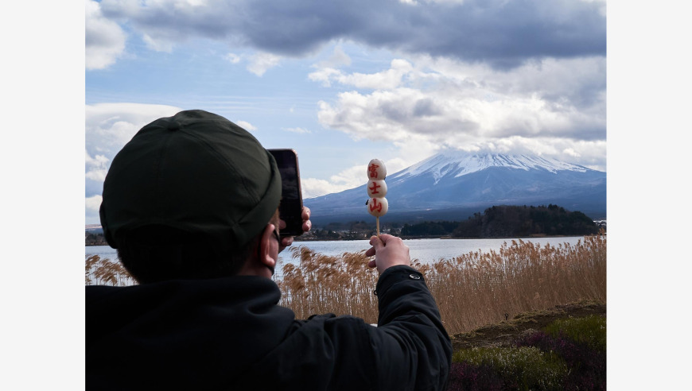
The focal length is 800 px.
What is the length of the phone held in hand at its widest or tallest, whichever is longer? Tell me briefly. Looks like 0.5 ft.
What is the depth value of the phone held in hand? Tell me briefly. 4.4 ft.
